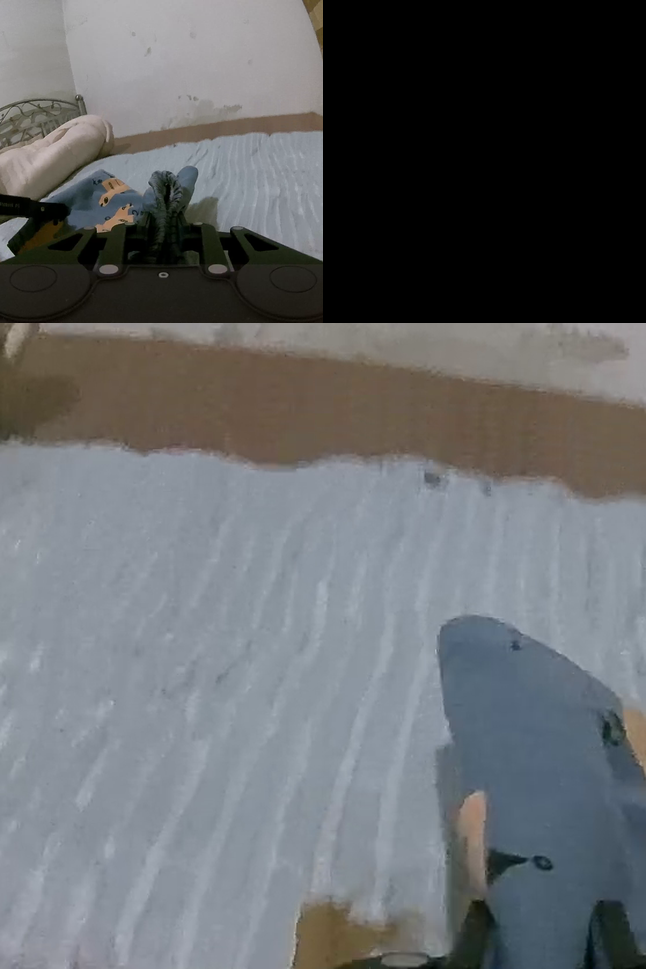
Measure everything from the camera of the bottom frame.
**Question:** The ridged pale-blue bedspread @ (75, 667) nearer to the lens than the surface at (160, 770)? Return a boolean.
**Answer:** false

**Question:** Give me the range from the camera to the surface at (355, 356). Report lengths in centimeters. Reply in plain English.
**Answer:** Estimated at 145.0 cm.

**Question:** Find the distance between the surface at (251, 474) and the camera. Report lengths in centimeters. Reply in plain English.
**Answer:** The depth is 64.6 cm.

**Question:** Hey, which is nearer the camera, the surface at (319, 354) or the surface at (111, 894)? Reply in plain English.
**Answer:** Going with the surface at (111, 894).

